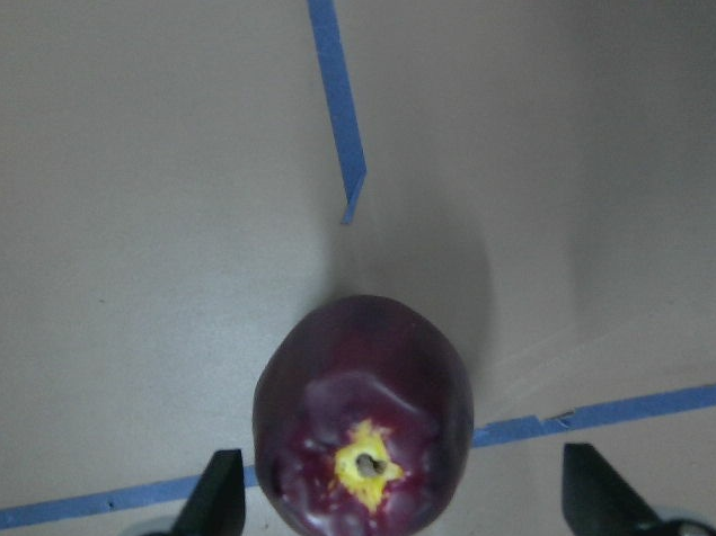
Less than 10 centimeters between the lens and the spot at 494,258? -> no
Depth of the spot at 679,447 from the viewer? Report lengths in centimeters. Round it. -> 22 centimeters
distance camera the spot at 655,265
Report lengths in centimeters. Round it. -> 21 centimeters
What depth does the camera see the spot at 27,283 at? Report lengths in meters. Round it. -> 0.22 meters
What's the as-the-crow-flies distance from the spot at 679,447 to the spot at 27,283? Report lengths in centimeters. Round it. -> 28 centimeters
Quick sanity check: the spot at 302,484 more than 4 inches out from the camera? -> yes
